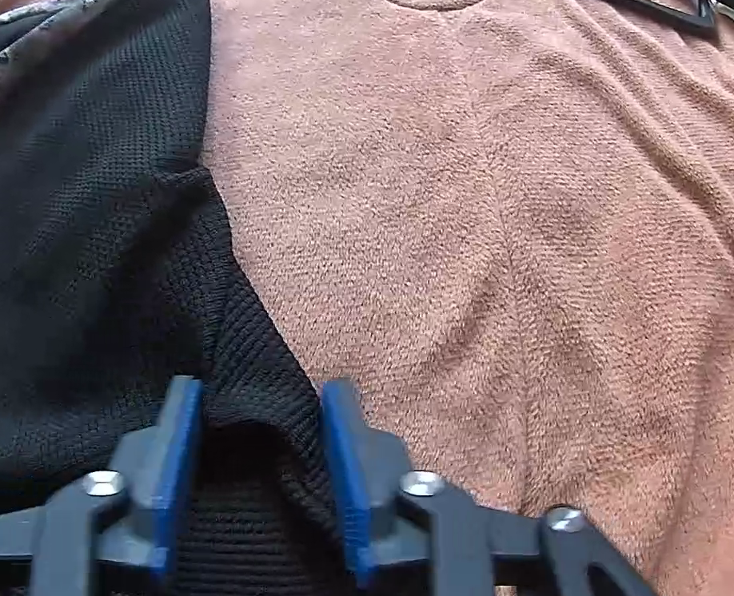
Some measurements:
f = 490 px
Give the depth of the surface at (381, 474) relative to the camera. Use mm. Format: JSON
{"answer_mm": 90}
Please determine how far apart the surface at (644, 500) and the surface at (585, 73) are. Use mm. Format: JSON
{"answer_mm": 148}
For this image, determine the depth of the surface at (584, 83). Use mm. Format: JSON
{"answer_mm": 168}
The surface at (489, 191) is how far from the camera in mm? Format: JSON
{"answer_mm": 152}
